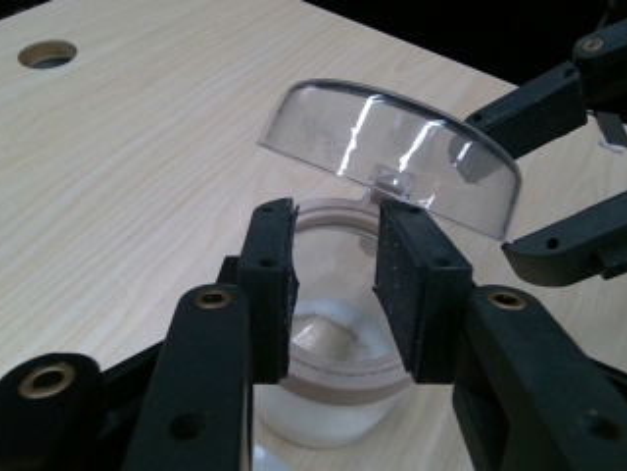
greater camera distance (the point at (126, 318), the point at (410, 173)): the point at (126, 318)
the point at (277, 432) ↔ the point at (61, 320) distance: 134 millimeters
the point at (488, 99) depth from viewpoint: 401 millimeters
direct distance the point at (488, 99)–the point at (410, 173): 349 millimeters
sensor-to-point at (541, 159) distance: 353 millimeters
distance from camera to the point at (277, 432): 203 millimeters
